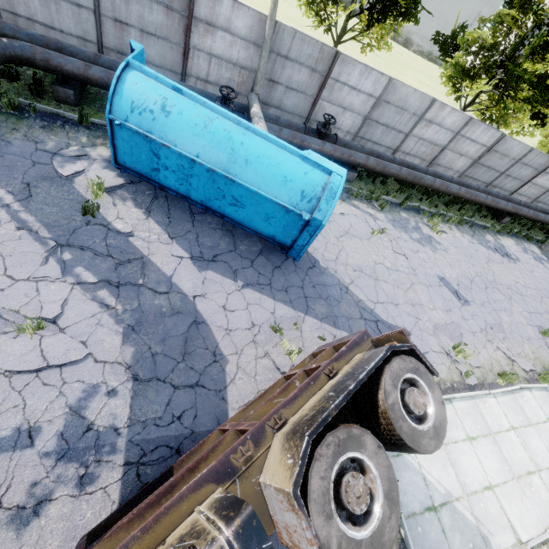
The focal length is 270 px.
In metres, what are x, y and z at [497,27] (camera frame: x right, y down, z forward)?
(11.07, -12.26, 13.60)

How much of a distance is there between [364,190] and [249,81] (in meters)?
7.02

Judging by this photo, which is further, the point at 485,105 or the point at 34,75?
the point at 485,105

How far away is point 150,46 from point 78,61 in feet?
10.6

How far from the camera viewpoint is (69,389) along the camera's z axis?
4680 mm

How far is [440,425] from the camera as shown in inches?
152

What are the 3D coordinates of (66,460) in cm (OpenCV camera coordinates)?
(-316, 282, 417)

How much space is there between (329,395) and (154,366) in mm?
3581

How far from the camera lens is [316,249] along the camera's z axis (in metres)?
9.32

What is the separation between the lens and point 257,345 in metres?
6.46

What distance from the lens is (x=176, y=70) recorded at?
10992mm

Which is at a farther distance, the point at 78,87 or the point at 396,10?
the point at 396,10

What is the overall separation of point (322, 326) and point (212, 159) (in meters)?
5.06

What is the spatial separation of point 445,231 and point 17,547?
665 inches

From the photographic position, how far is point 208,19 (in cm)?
992

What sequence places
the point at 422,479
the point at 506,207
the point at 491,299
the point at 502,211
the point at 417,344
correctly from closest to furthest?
1. the point at 422,479
2. the point at 417,344
3. the point at 491,299
4. the point at 506,207
5. the point at 502,211

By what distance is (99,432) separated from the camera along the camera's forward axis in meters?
4.50

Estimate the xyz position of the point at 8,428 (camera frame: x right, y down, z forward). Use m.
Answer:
(-4.01, 2.32, 4.13)

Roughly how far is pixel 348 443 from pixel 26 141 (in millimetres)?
10235

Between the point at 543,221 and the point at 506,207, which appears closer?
the point at 506,207

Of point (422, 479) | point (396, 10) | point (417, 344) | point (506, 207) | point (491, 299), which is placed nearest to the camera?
point (422, 479)

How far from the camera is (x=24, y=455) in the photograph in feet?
13.3

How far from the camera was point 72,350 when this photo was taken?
497 cm
